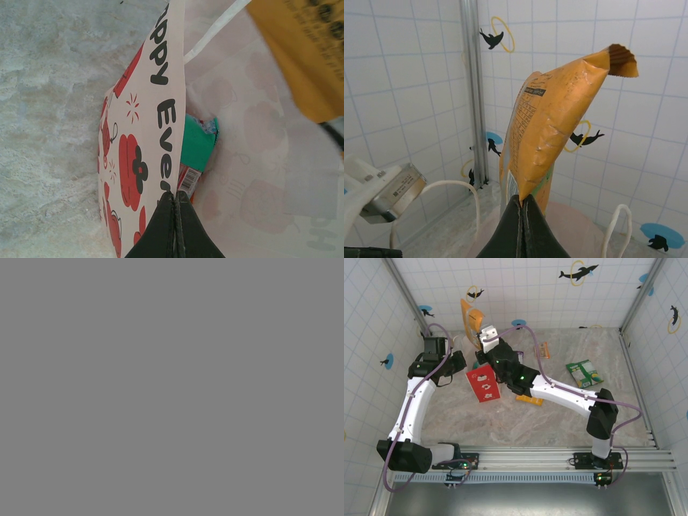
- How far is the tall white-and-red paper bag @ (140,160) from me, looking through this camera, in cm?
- That's 13.1 cm.
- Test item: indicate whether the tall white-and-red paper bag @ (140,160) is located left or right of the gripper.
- From what I can see, left.
